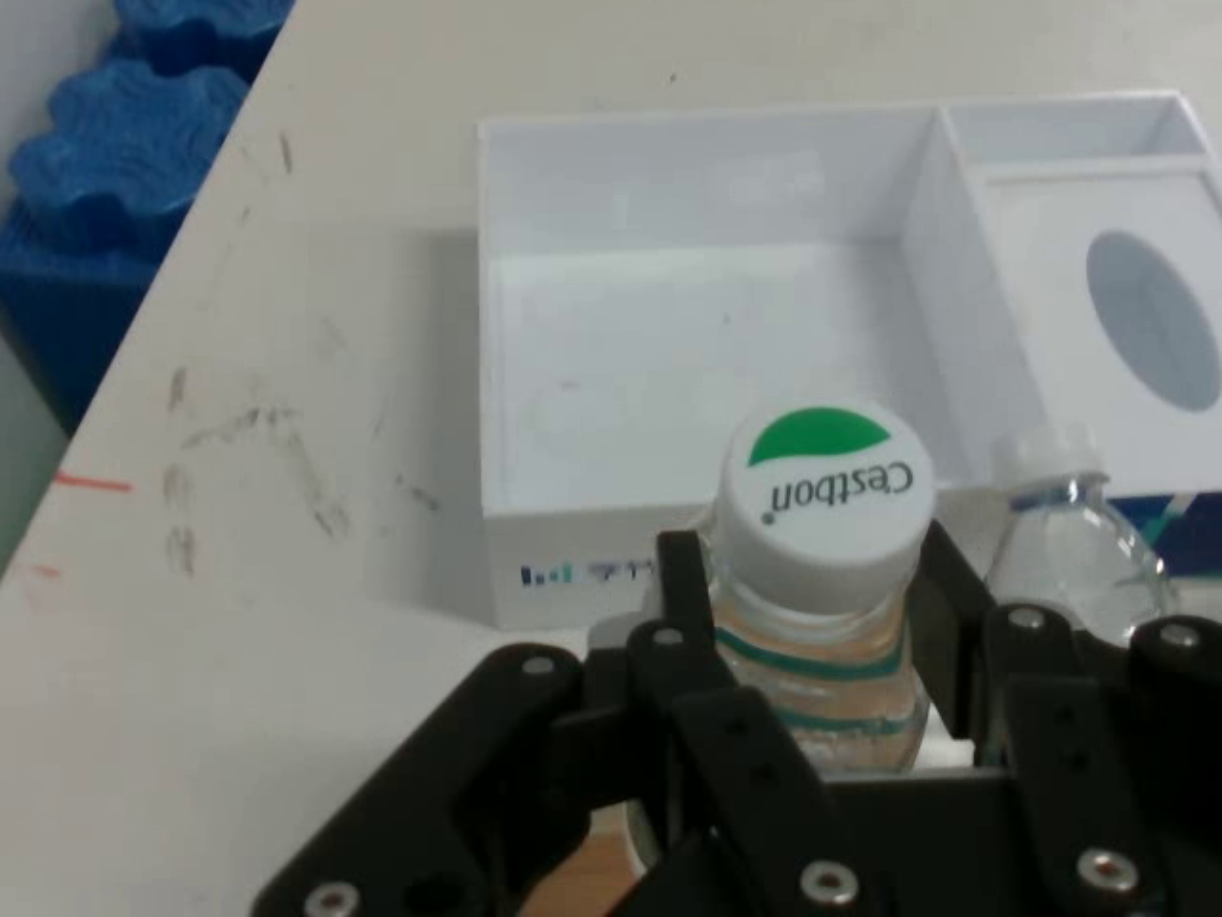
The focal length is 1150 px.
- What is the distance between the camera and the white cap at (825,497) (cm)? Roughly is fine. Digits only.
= 17
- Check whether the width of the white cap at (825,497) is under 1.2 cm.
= no
